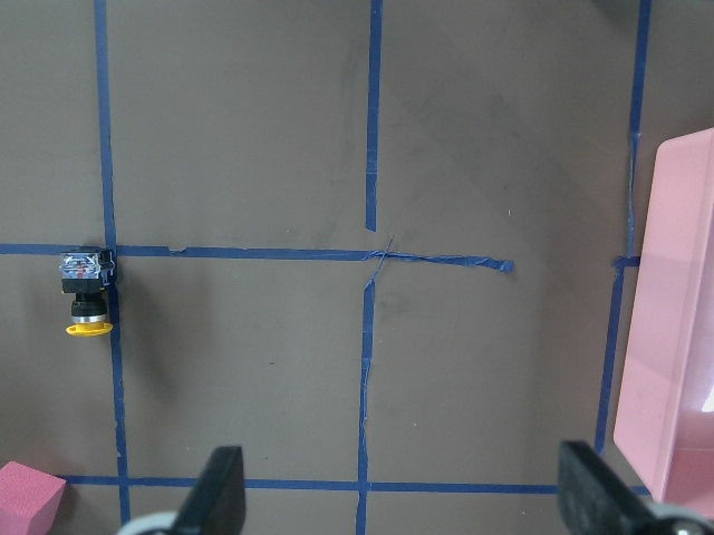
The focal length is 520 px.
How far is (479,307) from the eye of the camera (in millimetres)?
493

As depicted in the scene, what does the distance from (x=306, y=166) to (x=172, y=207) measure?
5.11 inches

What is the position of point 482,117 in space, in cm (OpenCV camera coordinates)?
(11.1, -13.6, 46.5)

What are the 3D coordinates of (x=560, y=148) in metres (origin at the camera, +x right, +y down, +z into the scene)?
(0.183, -0.109, 0.469)

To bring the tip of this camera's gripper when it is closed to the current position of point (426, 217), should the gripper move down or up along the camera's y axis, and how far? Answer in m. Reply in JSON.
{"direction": "up", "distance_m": 0.106}

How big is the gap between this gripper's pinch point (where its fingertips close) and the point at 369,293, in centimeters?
33.3

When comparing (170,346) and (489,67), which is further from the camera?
(170,346)

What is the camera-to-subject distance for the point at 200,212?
479mm

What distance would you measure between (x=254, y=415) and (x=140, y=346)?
0.426 ft

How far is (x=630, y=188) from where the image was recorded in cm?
47.4

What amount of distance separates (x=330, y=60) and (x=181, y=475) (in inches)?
16.80

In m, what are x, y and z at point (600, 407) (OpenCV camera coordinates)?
(0.238, 0.136, 0.510)

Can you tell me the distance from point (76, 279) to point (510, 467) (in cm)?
45.0

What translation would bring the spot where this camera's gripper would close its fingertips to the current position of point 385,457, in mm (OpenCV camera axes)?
(15, 131, 358)

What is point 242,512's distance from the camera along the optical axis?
14.5 cm

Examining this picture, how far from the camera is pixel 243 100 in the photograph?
1.518ft

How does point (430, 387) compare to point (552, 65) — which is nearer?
point (552, 65)

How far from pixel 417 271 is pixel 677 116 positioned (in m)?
0.271

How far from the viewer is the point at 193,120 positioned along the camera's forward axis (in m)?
0.466

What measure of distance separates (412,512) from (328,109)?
1.329 feet

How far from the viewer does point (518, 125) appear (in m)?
0.466

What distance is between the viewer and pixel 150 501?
52.7 cm

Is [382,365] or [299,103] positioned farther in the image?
[382,365]

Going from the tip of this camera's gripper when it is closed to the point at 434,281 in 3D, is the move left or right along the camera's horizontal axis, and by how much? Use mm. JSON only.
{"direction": "right", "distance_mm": 59}

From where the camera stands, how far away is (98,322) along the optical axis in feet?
1.545
